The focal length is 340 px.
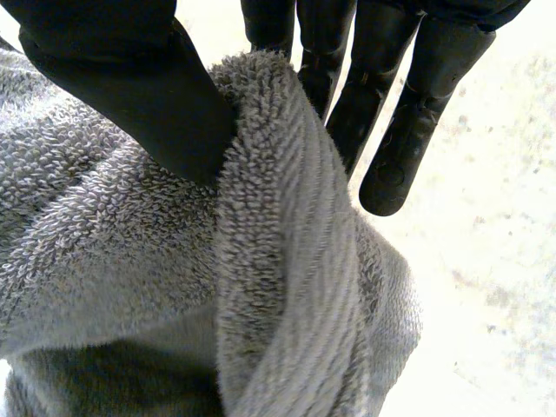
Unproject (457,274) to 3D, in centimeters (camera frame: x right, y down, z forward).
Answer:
(32.3, 12.3, 60.2)

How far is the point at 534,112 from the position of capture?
1.803 feet

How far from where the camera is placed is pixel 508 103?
22.20 inches

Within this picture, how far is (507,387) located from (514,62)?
546 mm

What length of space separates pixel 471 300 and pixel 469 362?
0.11 m

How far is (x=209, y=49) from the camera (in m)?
0.81

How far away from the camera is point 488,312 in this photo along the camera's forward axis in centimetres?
58.3

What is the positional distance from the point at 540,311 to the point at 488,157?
265 mm

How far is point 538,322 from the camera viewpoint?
21.85 inches

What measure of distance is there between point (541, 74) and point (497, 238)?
0.27 metres

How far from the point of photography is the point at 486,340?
0.59 m

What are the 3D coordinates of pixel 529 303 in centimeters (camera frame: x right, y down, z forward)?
(42.0, 16.2, 55.9)

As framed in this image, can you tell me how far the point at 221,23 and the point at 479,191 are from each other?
0.66 metres

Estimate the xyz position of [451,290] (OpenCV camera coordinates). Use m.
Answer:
(0.315, 0.152, 0.607)

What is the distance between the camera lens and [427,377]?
0.56 metres

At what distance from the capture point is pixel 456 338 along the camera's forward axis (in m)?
0.60

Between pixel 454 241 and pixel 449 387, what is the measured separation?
24.4 cm

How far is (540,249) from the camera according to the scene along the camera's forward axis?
55.1 centimetres
